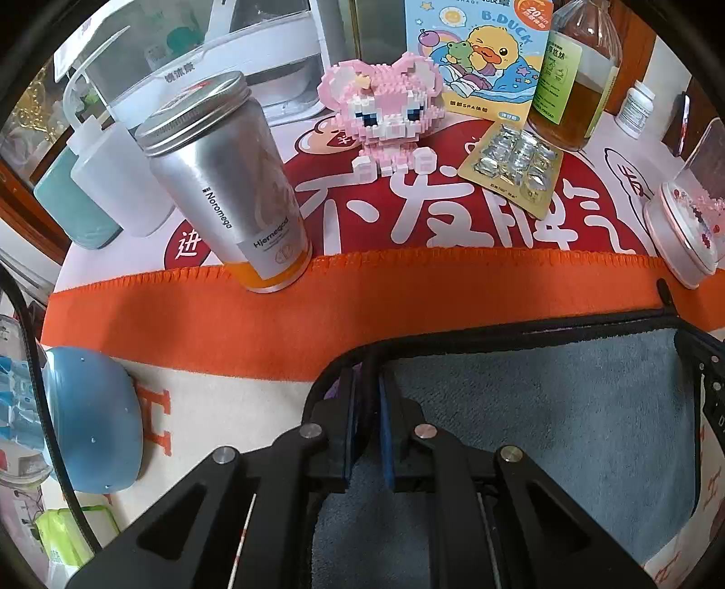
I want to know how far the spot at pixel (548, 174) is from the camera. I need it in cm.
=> roughly 17.1cm
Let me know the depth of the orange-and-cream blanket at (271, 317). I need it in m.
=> roughly 0.152m
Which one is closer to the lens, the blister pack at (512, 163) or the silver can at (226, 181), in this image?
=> the silver can
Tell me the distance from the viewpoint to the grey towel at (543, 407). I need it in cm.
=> roughly 10.9cm
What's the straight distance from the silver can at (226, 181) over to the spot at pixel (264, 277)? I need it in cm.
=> roughly 6.2cm
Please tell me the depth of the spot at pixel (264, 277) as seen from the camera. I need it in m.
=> roughly 0.143m
